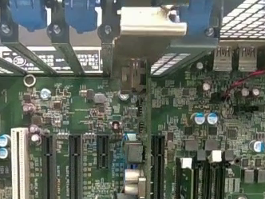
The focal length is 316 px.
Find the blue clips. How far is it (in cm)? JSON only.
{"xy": [29, 10], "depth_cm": 11.1}
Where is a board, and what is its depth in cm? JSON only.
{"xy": [96, 107], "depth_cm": 23.6}
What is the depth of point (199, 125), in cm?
23.8
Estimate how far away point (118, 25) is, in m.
0.124
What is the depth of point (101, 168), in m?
0.236
